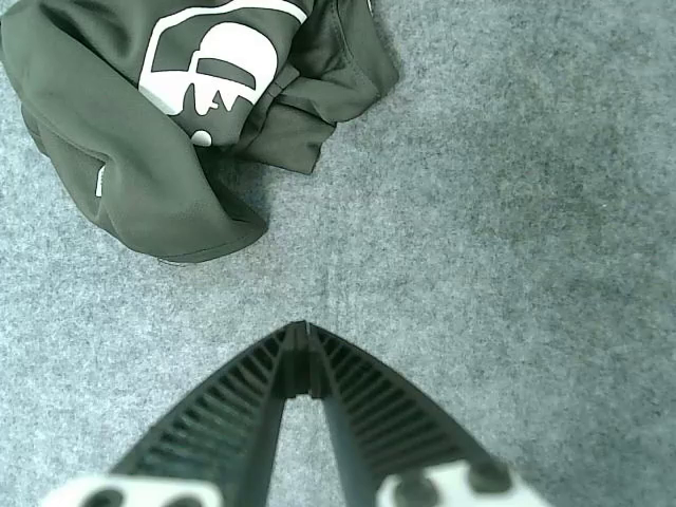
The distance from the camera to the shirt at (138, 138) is 0.223 m.
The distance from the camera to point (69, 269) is 0.286 m.
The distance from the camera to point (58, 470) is 0.291 m.
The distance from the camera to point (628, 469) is 0.252 m.
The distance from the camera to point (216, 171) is 0.272 m.
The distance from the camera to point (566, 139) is 0.250 m.
